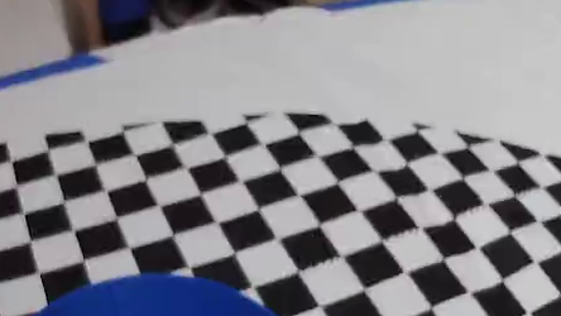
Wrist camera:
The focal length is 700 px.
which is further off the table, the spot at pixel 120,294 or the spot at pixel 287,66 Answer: The spot at pixel 120,294 is higher.
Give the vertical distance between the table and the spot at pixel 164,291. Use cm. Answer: It's 3.1 cm up.
